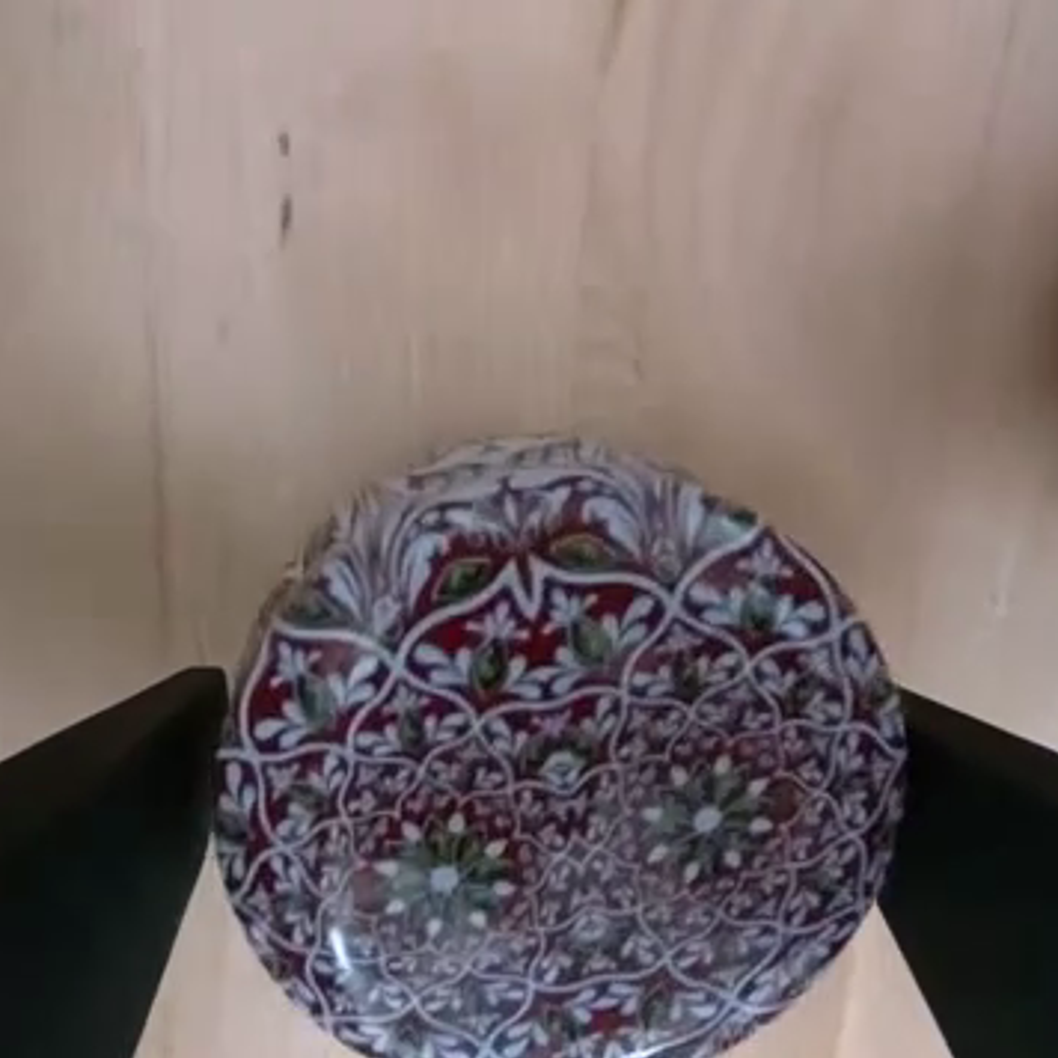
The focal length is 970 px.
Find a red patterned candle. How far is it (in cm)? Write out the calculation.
Pixel: (563, 753)
Edges: (218, 754), (907, 754)
Size in the image = 907 - 218 = 689 px
Physical size: about 6.3 cm
Distance from the camera = focal length * physical size / size in the image = 970 * 6.3 / 689 = 8.9 cm
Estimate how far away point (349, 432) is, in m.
0.12
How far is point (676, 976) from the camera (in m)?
0.09
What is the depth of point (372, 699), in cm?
8.4
